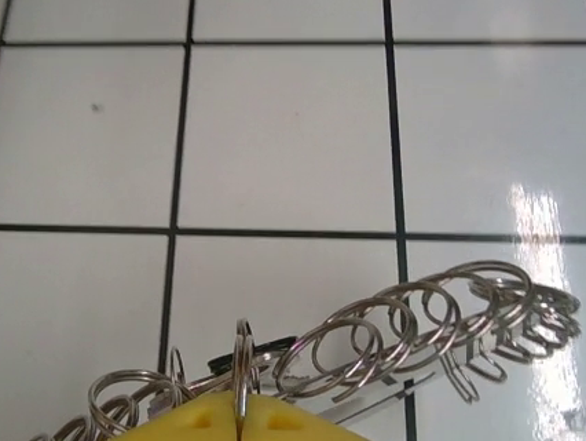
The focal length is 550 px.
* **measured depth of the spot at pixel (43, 186):** 24.4cm.
* **range to the spot at pixel (350, 69):** 27.0cm.
* **more distant of the spot at pixel (68, 174) / the spot at pixel (41, 412):** The spot at pixel (68, 174).
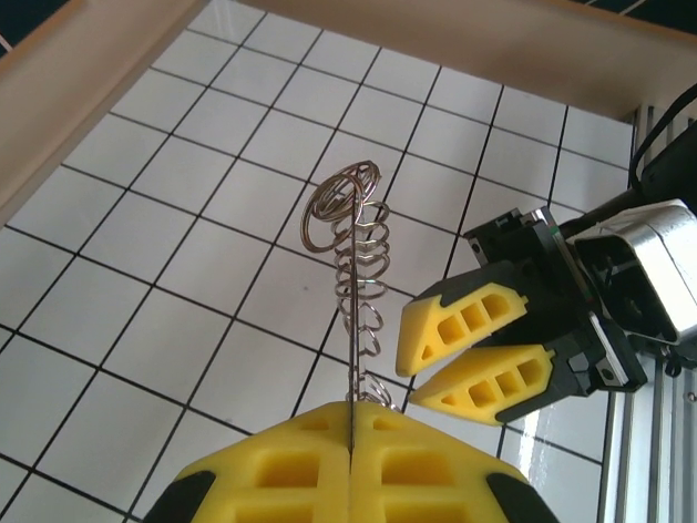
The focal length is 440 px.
* **measured depth of the spot at pixel (416, 69):** 68.0cm.
* **range to the spot at pixel (242, 484):** 6.2cm.
* **more distant of the spot at pixel (202, 298) / the spot at pixel (542, 253):** The spot at pixel (202, 298).
